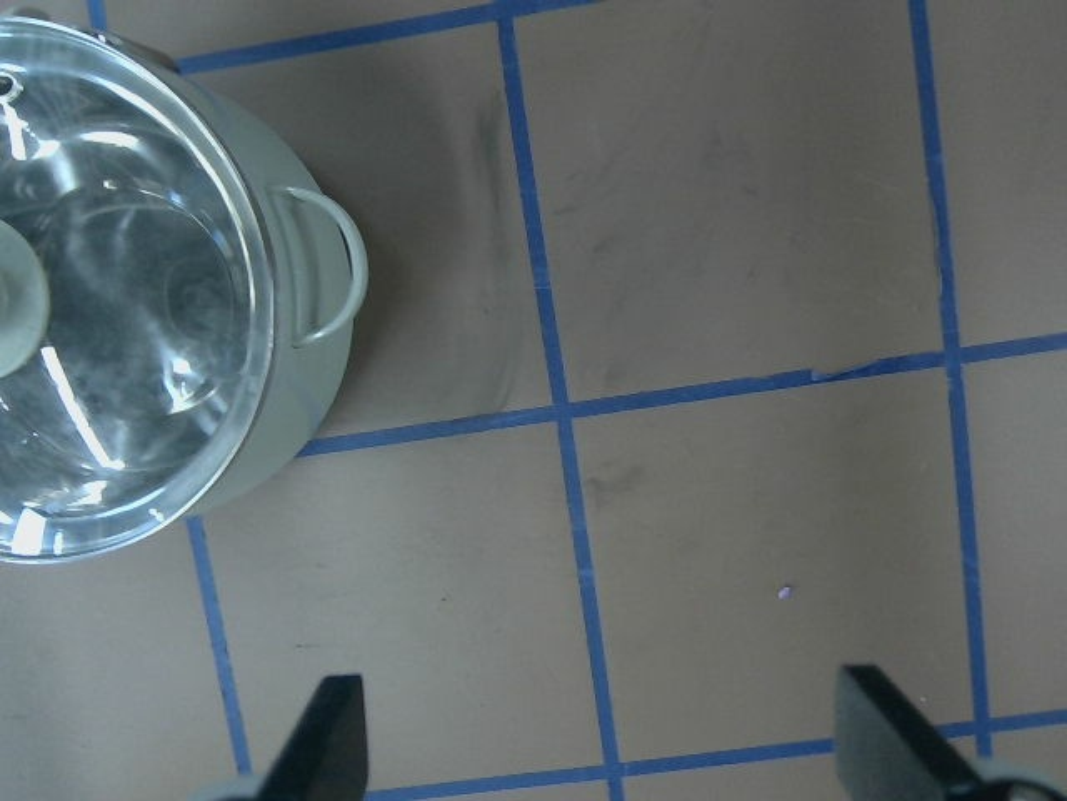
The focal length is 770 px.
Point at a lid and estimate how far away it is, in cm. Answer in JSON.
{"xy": [135, 274], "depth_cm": 43.6}
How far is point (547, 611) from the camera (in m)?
0.490
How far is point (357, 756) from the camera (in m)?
0.138
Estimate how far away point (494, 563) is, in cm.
48.8
